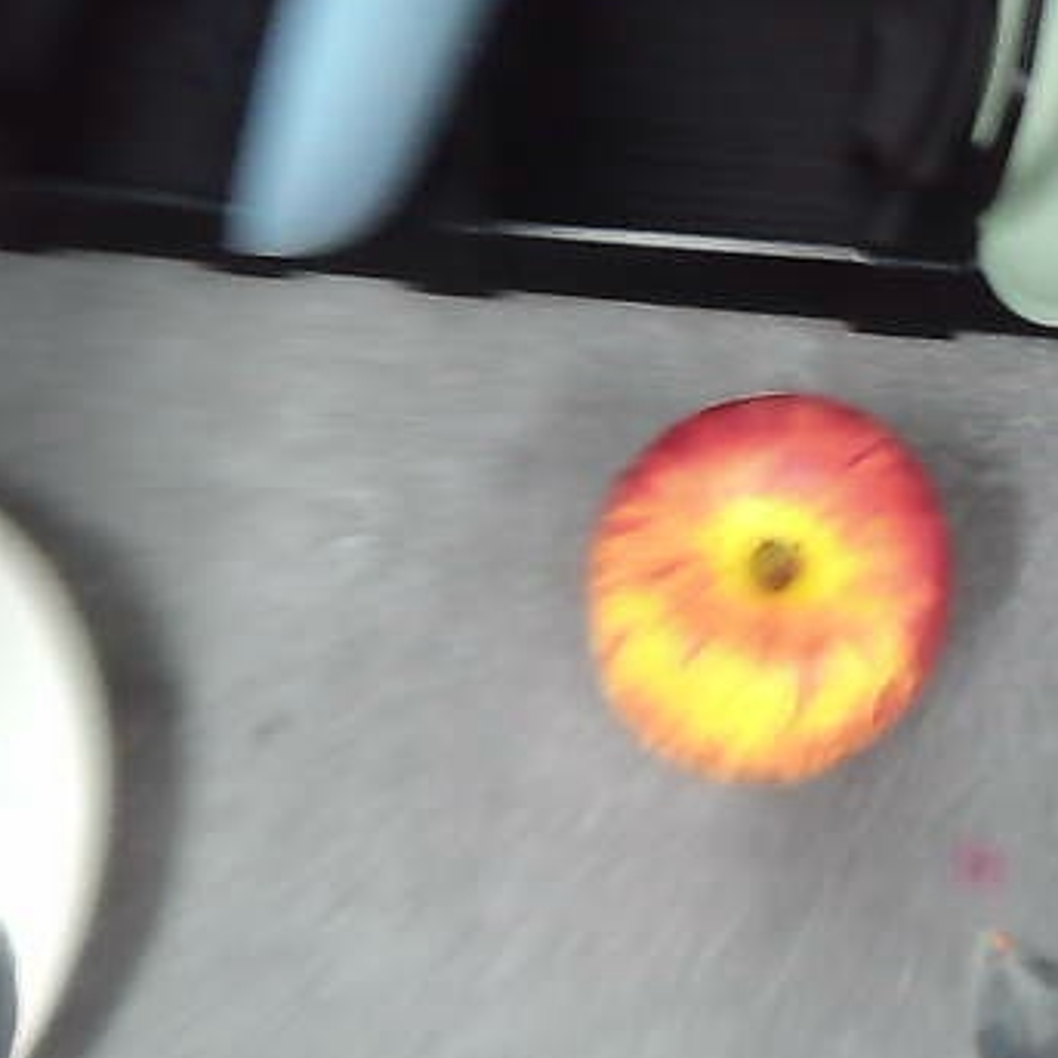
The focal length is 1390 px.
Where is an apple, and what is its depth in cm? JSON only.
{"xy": [769, 562], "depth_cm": 24.9}
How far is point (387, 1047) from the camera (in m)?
0.299
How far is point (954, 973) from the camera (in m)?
0.282
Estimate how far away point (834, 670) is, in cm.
24.2
